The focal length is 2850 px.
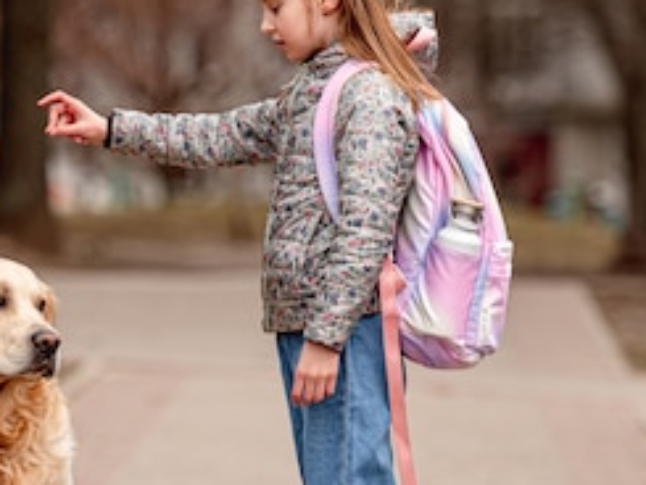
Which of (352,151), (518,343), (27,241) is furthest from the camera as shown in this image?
(27,241)

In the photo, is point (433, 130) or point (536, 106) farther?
point (536, 106)

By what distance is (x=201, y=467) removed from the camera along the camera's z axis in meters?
13.8

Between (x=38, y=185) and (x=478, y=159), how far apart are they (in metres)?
21.1

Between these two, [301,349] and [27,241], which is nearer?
[301,349]

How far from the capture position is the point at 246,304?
23453 mm

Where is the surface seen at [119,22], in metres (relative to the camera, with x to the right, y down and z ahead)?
(-2.93, -3.18, 41.08)

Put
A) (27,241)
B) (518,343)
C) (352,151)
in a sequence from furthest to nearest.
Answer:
(27,241), (518,343), (352,151)

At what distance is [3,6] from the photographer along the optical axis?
1104 inches

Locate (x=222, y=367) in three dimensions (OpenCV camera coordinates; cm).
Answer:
(-65, 82, 1855)

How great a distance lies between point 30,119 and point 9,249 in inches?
59.6

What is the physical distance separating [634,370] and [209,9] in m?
22.2

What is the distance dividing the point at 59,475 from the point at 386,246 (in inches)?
40.8

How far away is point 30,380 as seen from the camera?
7.12 meters

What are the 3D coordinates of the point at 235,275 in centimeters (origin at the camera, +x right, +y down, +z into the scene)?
(-86, 32, 2807)

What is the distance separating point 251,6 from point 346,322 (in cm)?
3669

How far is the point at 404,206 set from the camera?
714 cm

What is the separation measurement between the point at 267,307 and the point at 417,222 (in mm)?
429

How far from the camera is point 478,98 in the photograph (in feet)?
175

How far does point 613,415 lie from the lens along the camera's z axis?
17.2 m

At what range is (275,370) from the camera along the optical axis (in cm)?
1804

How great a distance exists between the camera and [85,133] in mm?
7229

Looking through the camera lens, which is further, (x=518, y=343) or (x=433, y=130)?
(x=518, y=343)
